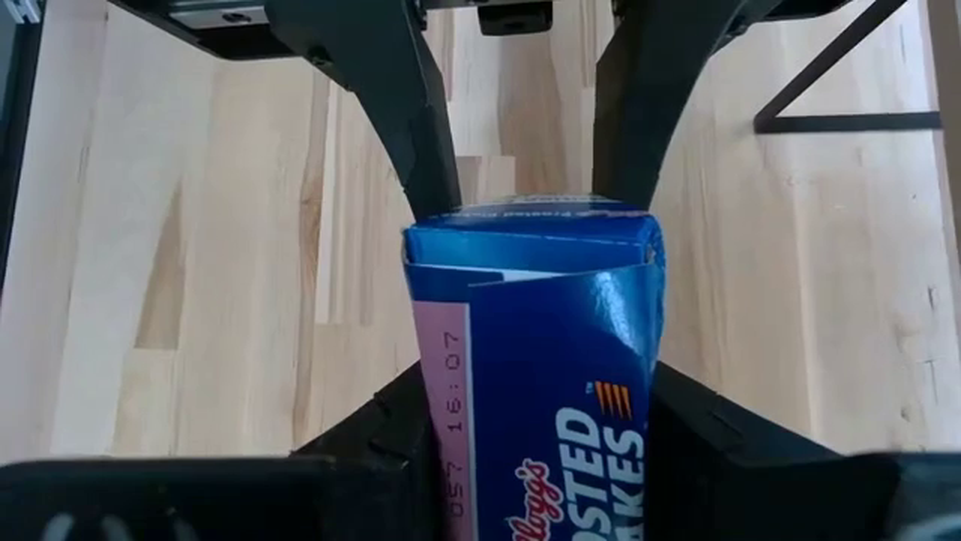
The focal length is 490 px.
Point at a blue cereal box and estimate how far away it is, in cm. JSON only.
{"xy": [535, 269], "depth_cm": 6.4}
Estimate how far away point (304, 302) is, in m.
0.323
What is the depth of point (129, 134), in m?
0.349
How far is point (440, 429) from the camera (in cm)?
7.1
